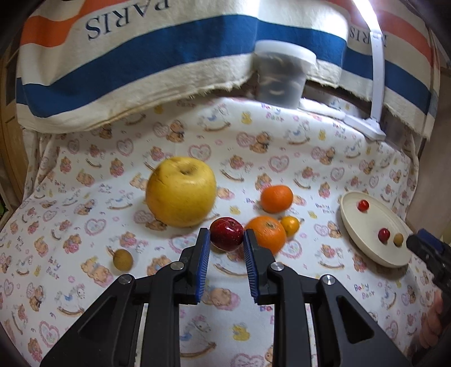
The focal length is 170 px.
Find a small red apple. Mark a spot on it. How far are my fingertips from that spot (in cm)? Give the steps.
Where the fingertips would meet: pixel (224, 233), depth ≈ 13.1 cm
Small red apple: pixel (226, 231), depth ≈ 12.6 cm
Ahead = object depth - fingertip depth = 12.6 - 13.1 = -0.5 cm
Right of the fingertips ≈ 0.1 cm
Down from the fingertips ≈ -0.3 cm
Total distance = √(ahead² + right² + down²) = √((-0.5)² + 0.1² + (-0.3)²) = 0.6 cm
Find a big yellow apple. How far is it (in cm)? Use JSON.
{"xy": [180, 192], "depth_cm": 17.6}
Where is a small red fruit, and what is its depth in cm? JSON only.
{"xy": [364, 205], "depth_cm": 26.9}
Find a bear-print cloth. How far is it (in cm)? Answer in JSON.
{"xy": [86, 209], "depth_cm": 20.6}
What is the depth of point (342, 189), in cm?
30.9
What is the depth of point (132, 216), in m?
0.215
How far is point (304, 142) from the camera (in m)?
0.256
